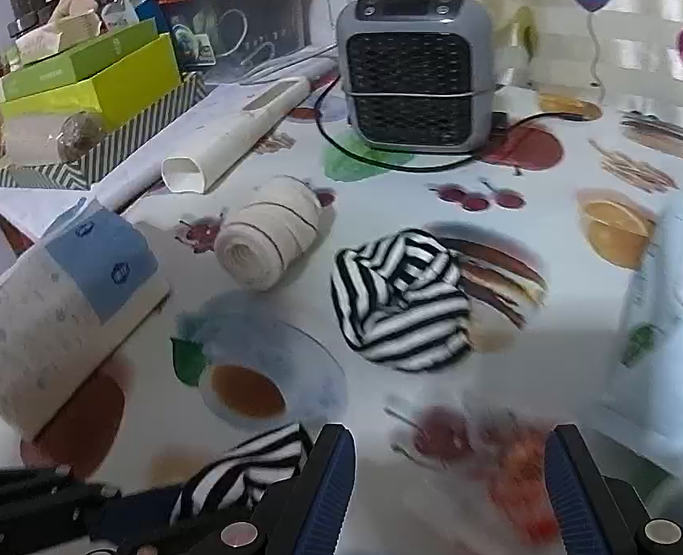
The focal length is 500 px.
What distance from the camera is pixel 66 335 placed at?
0.256 meters

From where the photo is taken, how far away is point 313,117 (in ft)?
1.619

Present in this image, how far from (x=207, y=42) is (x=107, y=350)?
19.43 inches

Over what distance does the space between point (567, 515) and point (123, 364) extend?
10.64 inches

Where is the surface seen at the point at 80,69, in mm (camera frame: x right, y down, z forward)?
(-315, -240, 483)

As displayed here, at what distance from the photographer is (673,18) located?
0.355 metres

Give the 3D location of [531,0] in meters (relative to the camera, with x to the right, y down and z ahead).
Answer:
(0.186, -0.304, 0.445)

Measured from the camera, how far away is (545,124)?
0.418 metres

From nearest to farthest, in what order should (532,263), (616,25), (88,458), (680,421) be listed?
(680,421) → (88,458) → (532,263) → (616,25)

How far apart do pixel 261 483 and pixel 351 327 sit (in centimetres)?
9.4

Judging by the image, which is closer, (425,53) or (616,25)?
(425,53)

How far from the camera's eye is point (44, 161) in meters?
0.480

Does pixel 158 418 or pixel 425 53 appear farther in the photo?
pixel 425 53

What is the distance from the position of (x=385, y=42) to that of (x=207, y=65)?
399 mm

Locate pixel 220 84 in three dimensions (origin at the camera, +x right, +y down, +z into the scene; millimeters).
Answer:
(-178, -267, 647)

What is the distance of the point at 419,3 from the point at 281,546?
34.3cm

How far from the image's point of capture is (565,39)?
44.0cm

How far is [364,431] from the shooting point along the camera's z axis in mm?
223

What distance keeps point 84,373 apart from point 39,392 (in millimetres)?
34

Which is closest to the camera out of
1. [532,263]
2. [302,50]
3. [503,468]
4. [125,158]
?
[503,468]

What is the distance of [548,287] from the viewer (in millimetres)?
268

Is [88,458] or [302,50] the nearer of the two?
[88,458]

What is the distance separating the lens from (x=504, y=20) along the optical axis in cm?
48.7
